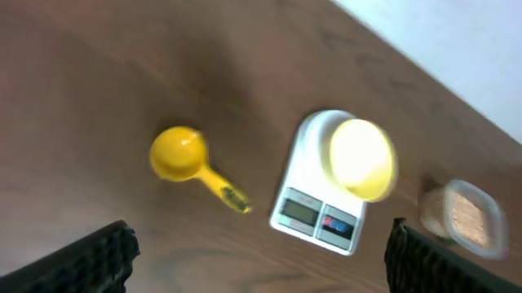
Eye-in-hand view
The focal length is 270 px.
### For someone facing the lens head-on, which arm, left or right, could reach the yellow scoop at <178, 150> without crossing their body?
Right

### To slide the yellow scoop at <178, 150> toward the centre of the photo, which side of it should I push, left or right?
Left

